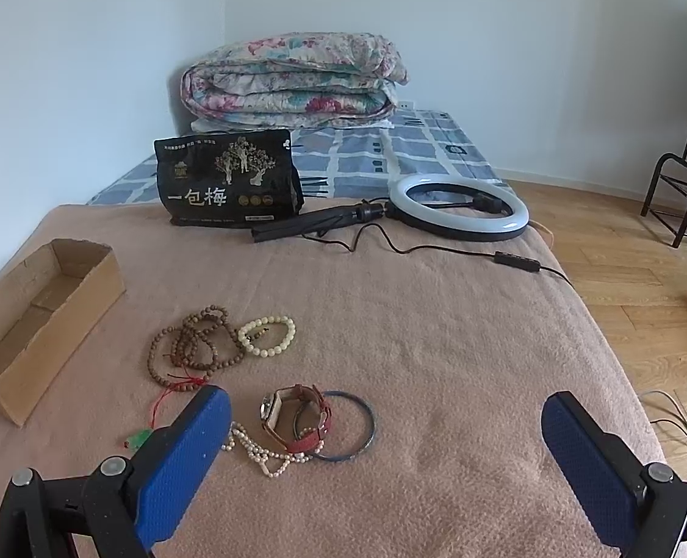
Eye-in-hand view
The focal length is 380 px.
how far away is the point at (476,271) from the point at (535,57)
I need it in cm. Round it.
Roughly 147 cm
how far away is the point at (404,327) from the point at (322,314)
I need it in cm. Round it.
Roughly 9 cm
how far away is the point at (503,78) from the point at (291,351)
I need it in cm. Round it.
Roughly 161 cm
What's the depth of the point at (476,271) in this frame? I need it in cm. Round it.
Roughly 49 cm
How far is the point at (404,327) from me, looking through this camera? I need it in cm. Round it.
Roughly 40 cm
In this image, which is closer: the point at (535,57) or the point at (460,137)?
The point at (460,137)
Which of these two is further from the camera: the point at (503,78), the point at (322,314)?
The point at (503,78)
